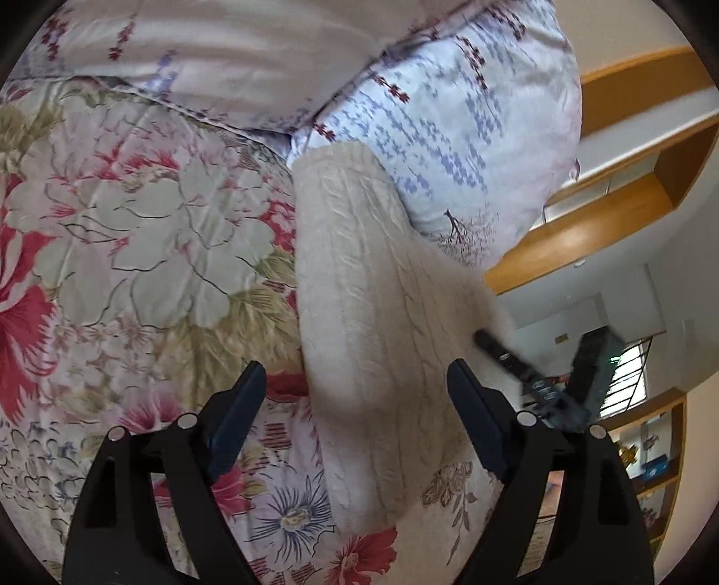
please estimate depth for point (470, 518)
20.1 cm

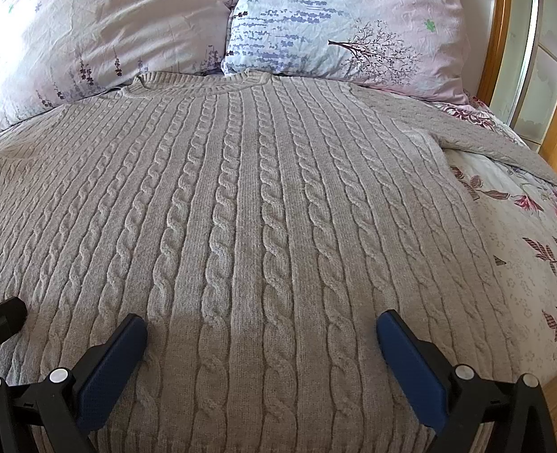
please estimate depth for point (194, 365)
9.1 cm

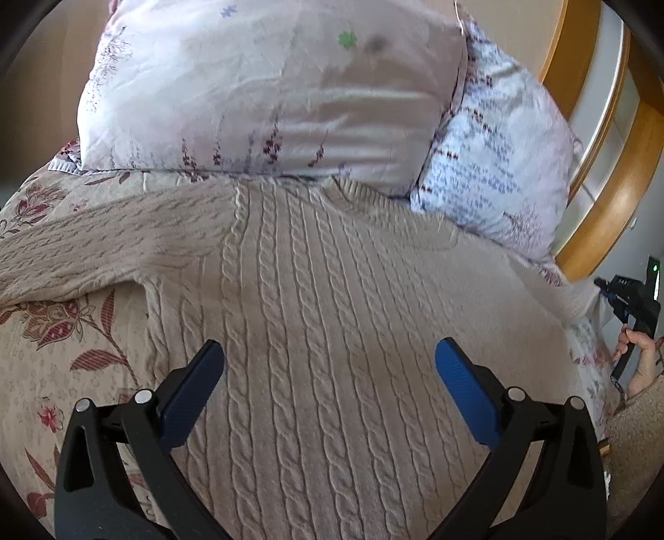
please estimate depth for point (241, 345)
14.2 cm

